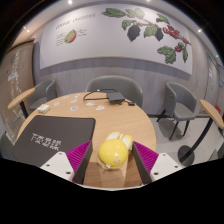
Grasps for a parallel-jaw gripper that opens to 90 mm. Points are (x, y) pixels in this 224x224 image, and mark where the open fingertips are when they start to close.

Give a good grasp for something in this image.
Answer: [[93, 154], [132, 157]]

